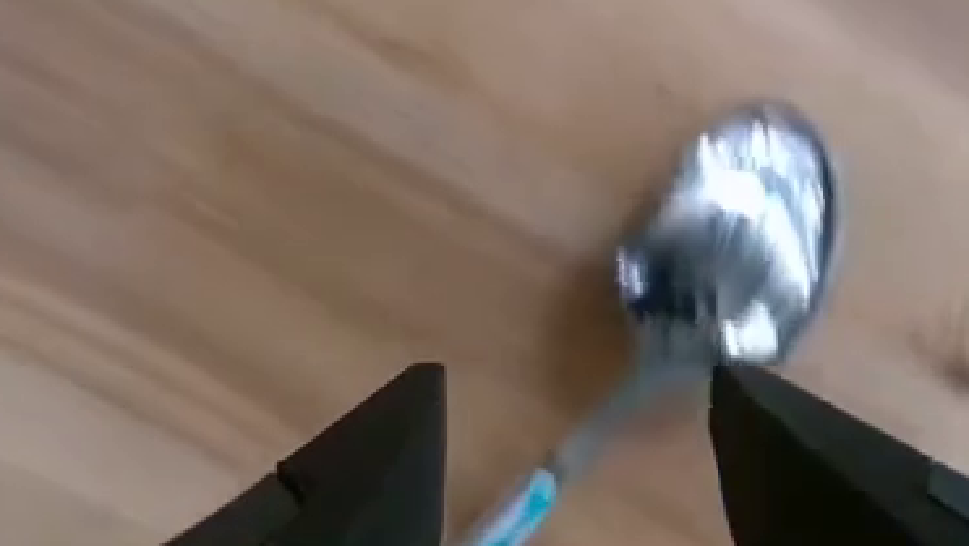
Prompt: How big is the gap between the gripper tips and the shiny bowl near (737, 231)? A rough figure will do.
Response: About 6 cm.

